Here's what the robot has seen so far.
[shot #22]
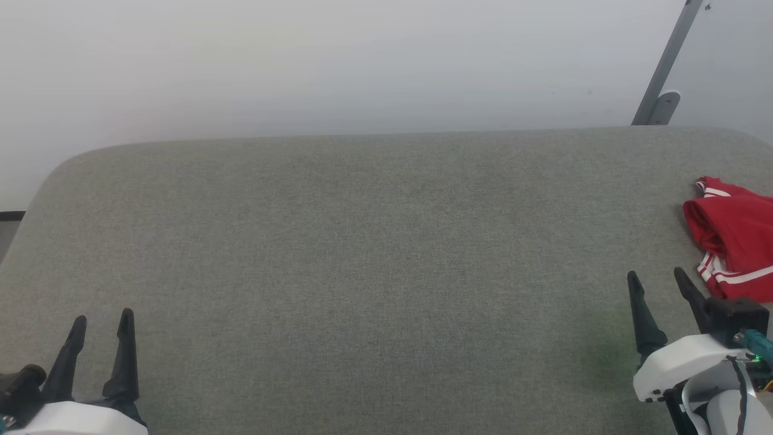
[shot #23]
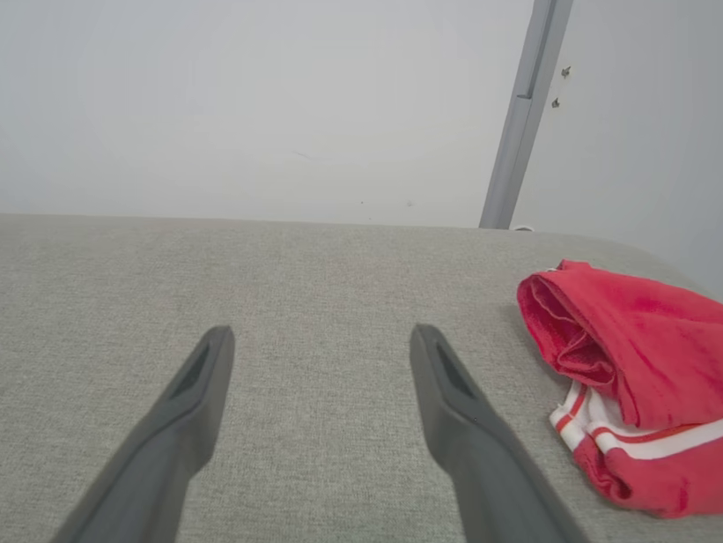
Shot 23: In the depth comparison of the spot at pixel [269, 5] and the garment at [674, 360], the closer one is the garment at [674, 360].
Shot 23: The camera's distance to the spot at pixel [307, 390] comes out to 23.9 centimeters.
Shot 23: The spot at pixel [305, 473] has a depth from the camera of 20.2 centimeters.
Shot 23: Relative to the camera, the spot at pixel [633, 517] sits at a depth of 20.5 centimeters.
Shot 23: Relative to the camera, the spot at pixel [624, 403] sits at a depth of 22.2 centimeters.
